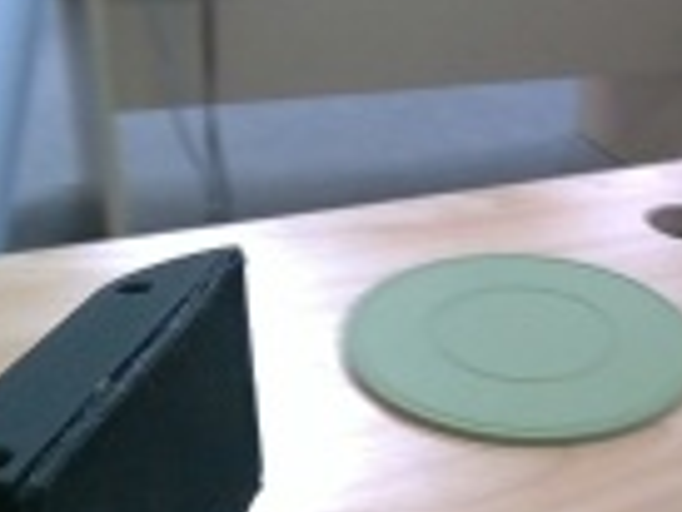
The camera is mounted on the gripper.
Checking: how far is pixel (12, 400) from pixel (286, 499), in millimetres? A rough figure will do. Number only.
325
Checking: how far is pixel (47, 77) from pixel (555, 116), in millimetres? A rough figure will do. Number only.
1080
Checking: how far is pixel (659, 72) from pixel (107, 429), in millimetres? A rough figure will do. Number only.
2008
Tell me how far into the scene pixel (107, 429) sits, measured from the camera. Answer in millimetres. A rough figure will do. Number only.
76
Depth check: which is nearer the camera, pixel (47, 77) or pixel (286, 499)?
pixel (286, 499)
Next: depth of pixel (555, 116) minus depth of pixel (659, 72). Answer in millimetres. A rough figure will do. Number only.
525
What depth does the camera see pixel (12, 400) at, in millimetres? A rough figure will do. Number only.
78
How far into the scene is pixel (231, 295), counting from the camera, in millimetres? A rough figure will do. Number only.
98
